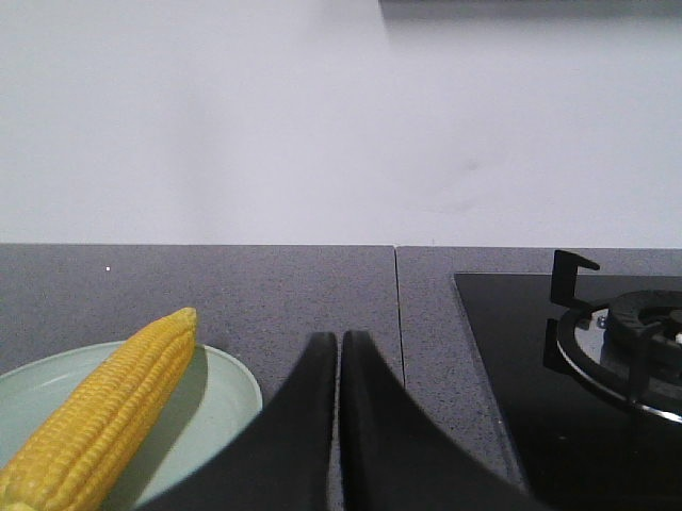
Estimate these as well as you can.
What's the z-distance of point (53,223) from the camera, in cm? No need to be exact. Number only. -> 68
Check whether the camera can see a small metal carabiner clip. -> No
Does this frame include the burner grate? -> Yes
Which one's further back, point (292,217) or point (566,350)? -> point (292,217)
